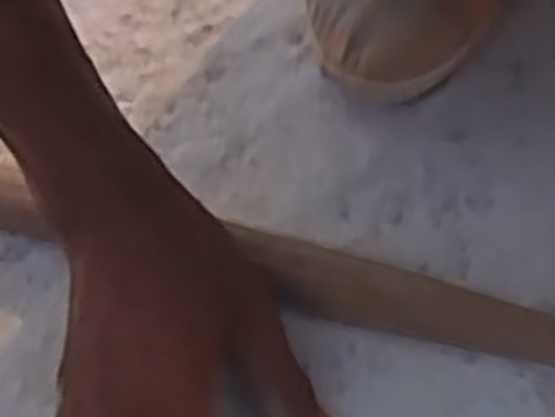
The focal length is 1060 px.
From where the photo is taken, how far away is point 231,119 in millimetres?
561

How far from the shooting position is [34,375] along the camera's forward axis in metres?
0.509

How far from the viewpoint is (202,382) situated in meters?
0.438

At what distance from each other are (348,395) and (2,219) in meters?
0.190

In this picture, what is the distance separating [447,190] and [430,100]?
2.15 inches

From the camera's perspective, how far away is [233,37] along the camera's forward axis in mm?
591

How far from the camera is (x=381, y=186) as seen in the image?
532 mm

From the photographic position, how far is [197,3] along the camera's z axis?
1.982ft

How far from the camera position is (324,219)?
53.0cm

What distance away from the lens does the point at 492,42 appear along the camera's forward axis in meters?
0.560

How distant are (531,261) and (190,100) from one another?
0.661 feet

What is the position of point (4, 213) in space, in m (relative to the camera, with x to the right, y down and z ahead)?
(-0.132, 0.002, 0.532)

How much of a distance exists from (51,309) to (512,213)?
0.226 metres

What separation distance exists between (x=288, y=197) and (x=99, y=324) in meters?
0.139

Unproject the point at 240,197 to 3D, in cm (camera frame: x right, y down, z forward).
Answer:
(-1.9, -0.6, 54.4)

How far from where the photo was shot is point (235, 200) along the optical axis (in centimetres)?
54.3

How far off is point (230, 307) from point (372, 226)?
0.341 ft

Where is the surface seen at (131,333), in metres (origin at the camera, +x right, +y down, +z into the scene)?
(-0.057, 0.049, 0.433)
